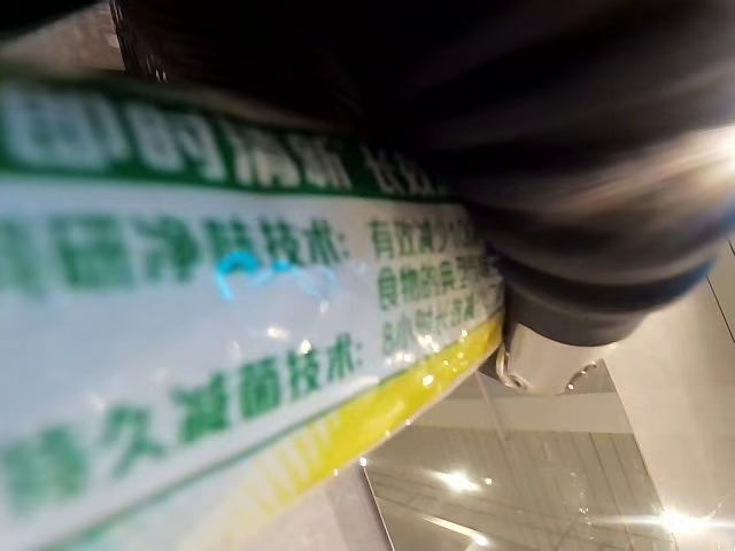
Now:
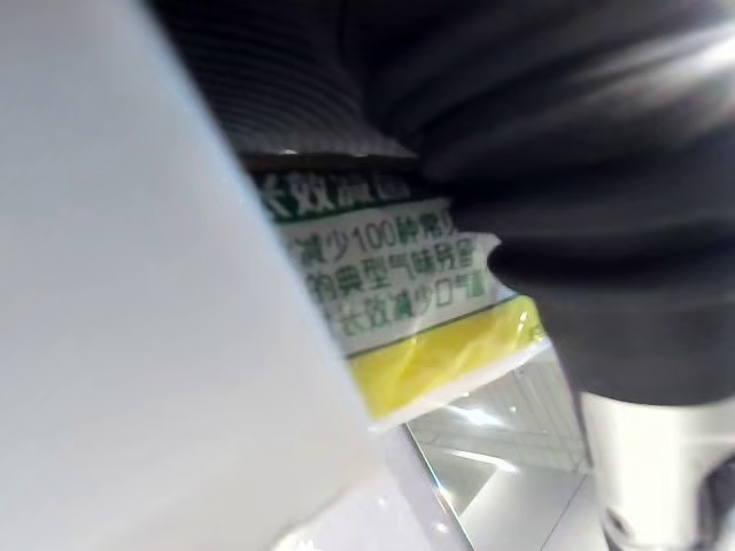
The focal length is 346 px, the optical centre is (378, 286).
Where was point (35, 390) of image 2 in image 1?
out of view
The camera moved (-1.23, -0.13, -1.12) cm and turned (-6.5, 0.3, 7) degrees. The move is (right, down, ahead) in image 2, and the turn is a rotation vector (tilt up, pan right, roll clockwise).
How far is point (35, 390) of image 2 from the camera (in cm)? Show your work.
Same point in image 1: out of view, so can't triangulate
Depth ≈ 5.1 cm
